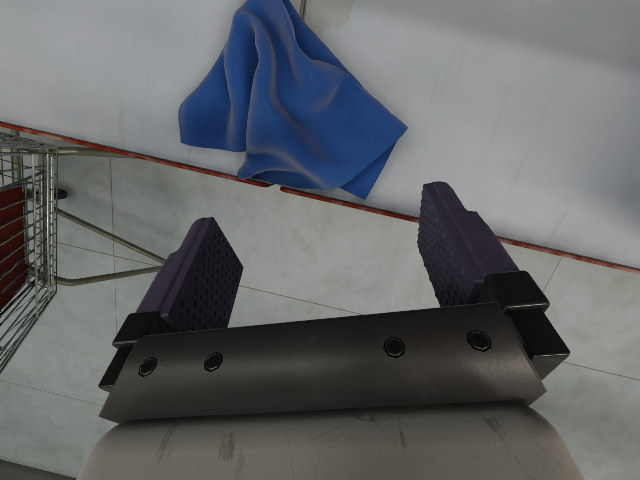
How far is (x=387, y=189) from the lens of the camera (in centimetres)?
26.5

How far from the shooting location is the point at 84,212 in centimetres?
123.2

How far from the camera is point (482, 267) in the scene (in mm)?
77

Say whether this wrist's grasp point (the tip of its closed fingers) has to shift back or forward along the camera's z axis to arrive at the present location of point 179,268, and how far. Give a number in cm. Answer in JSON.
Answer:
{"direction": "back", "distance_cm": 3.0}

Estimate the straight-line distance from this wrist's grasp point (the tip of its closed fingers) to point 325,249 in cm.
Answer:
105.8

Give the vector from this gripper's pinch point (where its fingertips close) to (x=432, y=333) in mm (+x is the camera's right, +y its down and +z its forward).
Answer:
(25, 25, -72)

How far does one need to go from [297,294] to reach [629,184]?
1140mm

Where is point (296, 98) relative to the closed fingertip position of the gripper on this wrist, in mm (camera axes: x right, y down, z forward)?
(-19, -111, 85)

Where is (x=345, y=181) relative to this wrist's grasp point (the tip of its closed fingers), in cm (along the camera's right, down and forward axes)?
(2.4, -5.1, 11.9)

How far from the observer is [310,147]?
0.750ft

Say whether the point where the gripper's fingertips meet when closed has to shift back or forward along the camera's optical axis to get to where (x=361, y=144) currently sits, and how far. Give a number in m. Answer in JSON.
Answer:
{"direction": "forward", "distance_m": 0.108}

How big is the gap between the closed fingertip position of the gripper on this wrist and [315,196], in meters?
0.140

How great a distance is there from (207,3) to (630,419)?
7.435 ft

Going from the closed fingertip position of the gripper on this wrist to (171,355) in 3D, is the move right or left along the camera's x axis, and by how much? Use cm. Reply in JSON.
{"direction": "left", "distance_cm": 3.8}

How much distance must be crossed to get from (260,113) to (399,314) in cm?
19.7

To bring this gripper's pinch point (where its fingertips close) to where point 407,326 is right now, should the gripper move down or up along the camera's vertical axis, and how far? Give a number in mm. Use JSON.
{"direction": "down", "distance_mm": 24}

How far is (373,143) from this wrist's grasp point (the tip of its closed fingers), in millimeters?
141

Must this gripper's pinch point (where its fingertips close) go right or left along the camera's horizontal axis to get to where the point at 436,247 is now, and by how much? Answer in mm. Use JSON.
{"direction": "right", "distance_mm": 45}

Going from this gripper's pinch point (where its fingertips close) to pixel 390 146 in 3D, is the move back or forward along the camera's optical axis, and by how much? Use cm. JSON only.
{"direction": "forward", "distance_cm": 11.6}

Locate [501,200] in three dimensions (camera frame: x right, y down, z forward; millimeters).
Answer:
(177, -38, 259)
